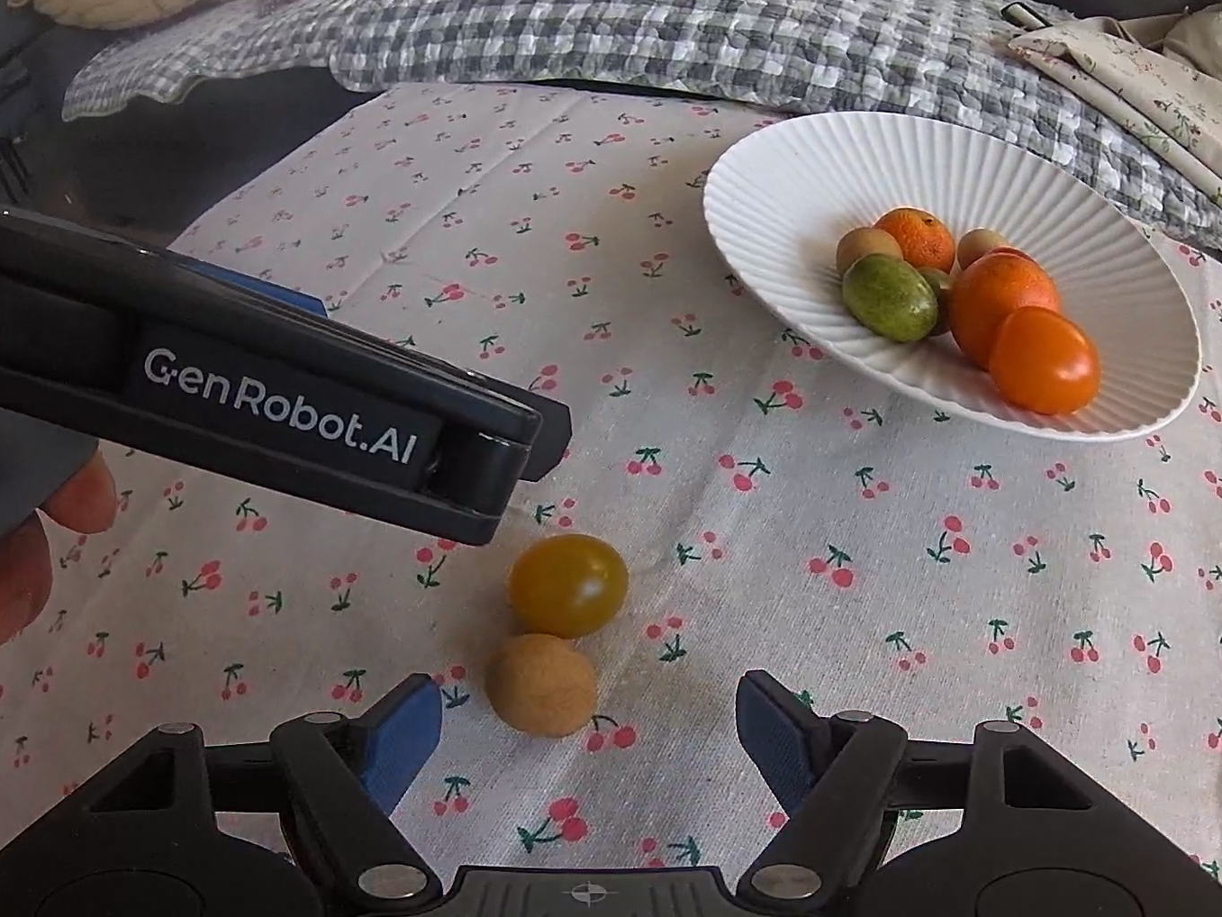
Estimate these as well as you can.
The tomato at (1042, 358) stays where it is. Does the white ribbed plate at (807, 179) need to be moved left or right to reach it? right
In comparison with the small brown round fruit at (542, 683), is the tomato at (1042, 358) positioned left or right in the photo? right
Direction check: does moving the white ribbed plate at (807, 179) to the small orange fruit at (997, 285) mean going left or right in the image? right
Seen from the camera, does the tomato at (1042, 358) appear farther or closer than the white ribbed plate at (807, 179)? closer
The tomato at (1042, 358) remains still. In the picture, must the white ribbed plate at (807, 179) travel down or up to get to it? down
Relative to the white ribbed plate at (807, 179), is the small brown round fruit at (542, 683) farther from or closer to the camera? closer
